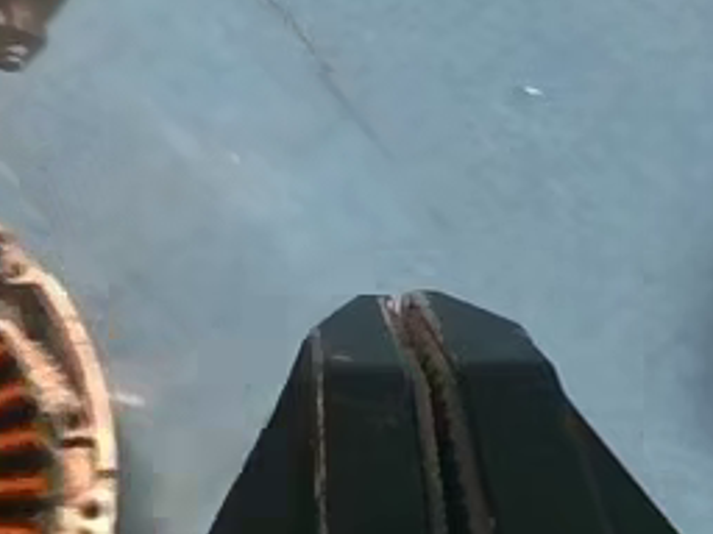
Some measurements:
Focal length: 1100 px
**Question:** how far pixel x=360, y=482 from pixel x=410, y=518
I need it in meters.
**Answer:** Around 0.004 m.

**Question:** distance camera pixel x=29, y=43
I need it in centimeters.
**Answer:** 13.4 cm.

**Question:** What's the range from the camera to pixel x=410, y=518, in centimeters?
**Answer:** I'd say 6.8 cm.

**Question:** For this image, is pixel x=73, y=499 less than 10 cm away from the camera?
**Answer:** no

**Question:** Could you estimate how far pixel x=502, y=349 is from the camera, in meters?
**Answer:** The camera is 0.086 m from pixel x=502, y=349.

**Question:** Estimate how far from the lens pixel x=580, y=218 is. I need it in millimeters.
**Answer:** 208 mm.

